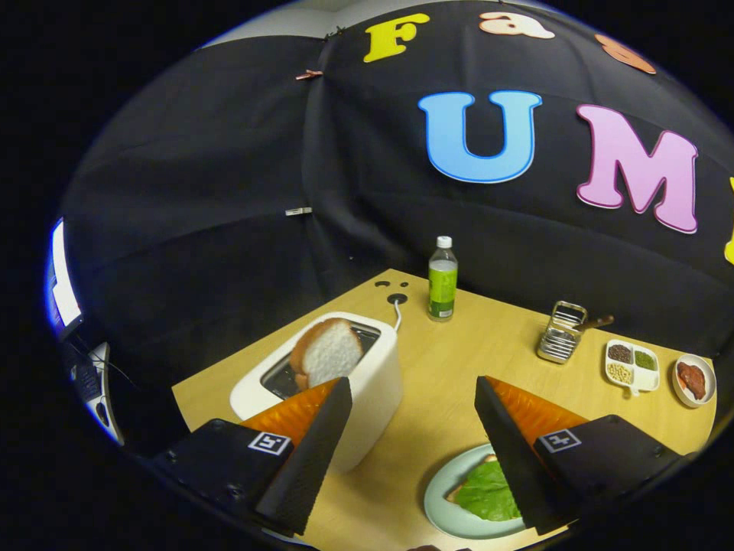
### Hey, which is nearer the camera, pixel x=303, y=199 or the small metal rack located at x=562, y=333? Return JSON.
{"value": "small metal rack located at x=562, y=333"}

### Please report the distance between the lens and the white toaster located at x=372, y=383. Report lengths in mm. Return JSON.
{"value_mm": 227}

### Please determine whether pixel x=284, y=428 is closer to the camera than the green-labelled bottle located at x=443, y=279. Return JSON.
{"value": true}

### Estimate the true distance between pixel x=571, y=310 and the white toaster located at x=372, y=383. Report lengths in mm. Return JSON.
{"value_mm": 438}

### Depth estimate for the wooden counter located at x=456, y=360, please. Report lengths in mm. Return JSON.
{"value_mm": 415}

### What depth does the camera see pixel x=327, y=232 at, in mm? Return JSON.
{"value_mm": 905}

